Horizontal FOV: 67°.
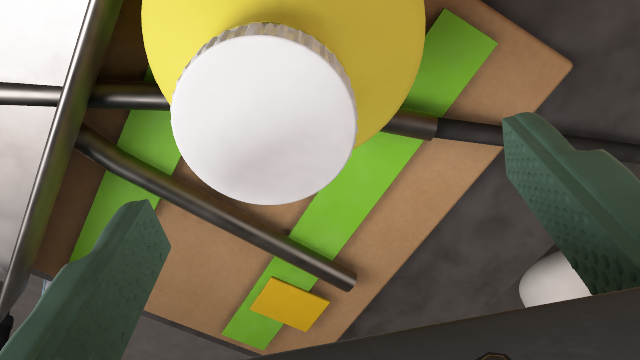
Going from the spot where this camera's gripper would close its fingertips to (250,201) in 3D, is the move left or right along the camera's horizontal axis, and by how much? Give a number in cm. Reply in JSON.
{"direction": "left", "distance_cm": 2.8}

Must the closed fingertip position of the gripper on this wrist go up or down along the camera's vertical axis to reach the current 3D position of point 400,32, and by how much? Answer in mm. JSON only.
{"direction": "up", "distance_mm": 76}

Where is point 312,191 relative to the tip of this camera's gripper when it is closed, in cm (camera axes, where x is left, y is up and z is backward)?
(0.4, -0.2, -3.3)

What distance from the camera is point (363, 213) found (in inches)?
20.51

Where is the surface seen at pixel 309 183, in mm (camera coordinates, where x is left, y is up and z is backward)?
(4, -1, -184)

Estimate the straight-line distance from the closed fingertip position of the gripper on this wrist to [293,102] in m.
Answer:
0.03

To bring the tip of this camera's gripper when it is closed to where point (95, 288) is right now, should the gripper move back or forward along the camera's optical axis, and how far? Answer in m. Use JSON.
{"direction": "back", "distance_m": 0.035}

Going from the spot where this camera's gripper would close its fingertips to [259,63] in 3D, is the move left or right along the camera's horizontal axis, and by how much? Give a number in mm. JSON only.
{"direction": "left", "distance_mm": 21}

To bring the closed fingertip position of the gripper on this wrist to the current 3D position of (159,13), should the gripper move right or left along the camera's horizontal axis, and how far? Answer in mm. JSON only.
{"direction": "left", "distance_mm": 81}

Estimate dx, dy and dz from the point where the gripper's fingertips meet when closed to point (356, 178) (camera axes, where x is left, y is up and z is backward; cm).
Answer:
(-3.6, 0.4, -34.6)

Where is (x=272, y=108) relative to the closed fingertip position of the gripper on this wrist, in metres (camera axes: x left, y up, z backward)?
(0.018, 0.027, -0.015)

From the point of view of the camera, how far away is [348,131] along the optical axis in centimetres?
17.3

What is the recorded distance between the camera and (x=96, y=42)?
363mm

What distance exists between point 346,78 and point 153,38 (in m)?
0.13

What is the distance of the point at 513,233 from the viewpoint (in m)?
0.56

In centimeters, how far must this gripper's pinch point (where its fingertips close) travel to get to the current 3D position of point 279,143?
3.1

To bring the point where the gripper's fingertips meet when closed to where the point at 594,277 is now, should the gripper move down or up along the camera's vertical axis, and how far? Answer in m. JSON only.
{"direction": "down", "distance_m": 0.018}

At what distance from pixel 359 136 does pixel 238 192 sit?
108mm

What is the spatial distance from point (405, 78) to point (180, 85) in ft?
0.46

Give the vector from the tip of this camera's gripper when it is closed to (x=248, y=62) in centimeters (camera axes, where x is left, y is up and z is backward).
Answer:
(2.5, 4.1, -0.7)
